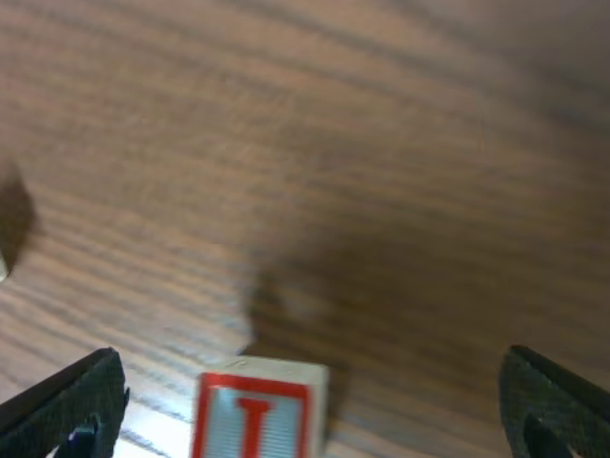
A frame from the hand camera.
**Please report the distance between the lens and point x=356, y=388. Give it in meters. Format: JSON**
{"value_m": 0.130}

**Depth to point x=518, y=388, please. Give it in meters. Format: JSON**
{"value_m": 0.084}

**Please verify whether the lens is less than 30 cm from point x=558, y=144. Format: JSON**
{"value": true}

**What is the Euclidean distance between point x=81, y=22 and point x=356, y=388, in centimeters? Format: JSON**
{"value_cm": 17.3}

